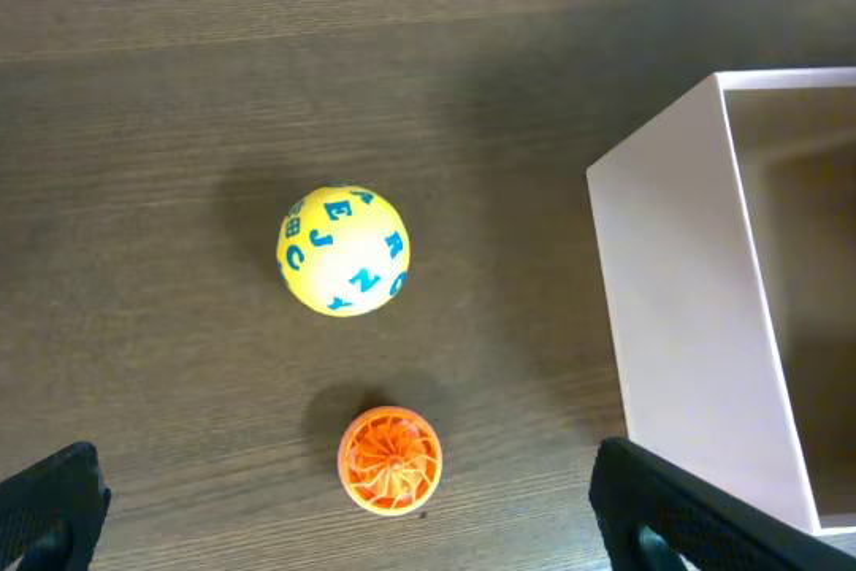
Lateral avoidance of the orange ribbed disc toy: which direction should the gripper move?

left

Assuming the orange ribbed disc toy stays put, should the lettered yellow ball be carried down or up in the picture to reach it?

down

